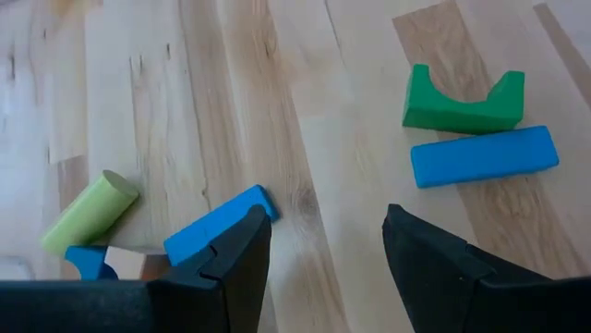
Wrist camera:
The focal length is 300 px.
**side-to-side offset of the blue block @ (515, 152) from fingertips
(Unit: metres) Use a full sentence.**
I need to move sideways to line up with the blue block @ (515, 152), and the move is 0.114 metres to the right.

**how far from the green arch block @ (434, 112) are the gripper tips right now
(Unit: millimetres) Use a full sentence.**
The green arch block @ (434, 112) sits 107 millimetres from the gripper's fingertips.

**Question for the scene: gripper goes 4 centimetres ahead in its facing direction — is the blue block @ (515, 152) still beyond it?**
Yes

